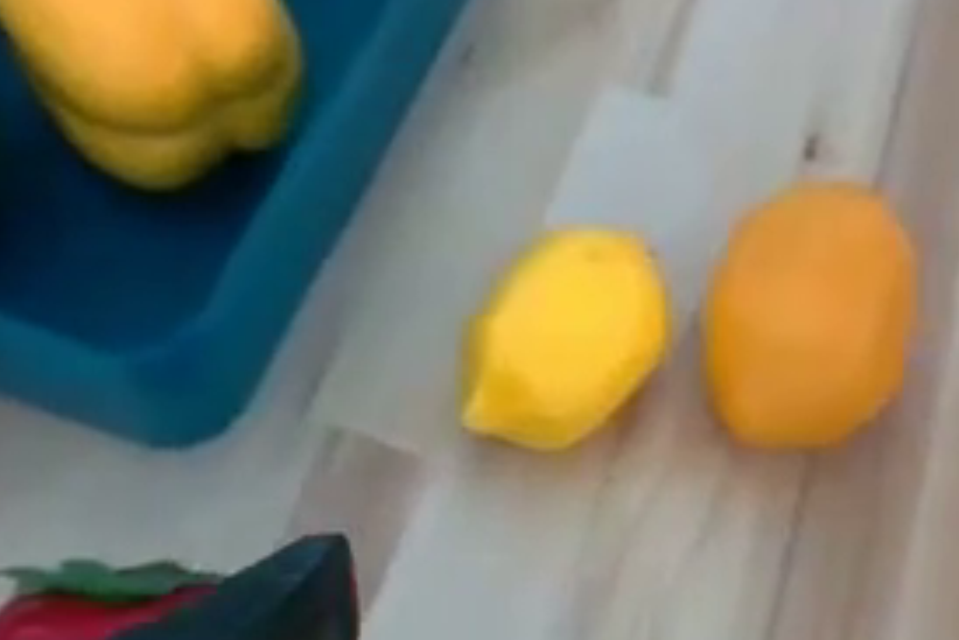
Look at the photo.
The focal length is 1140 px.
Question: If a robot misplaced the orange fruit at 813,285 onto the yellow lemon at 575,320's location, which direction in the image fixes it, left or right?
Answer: Right

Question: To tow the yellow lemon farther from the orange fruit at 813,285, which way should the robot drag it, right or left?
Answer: Left

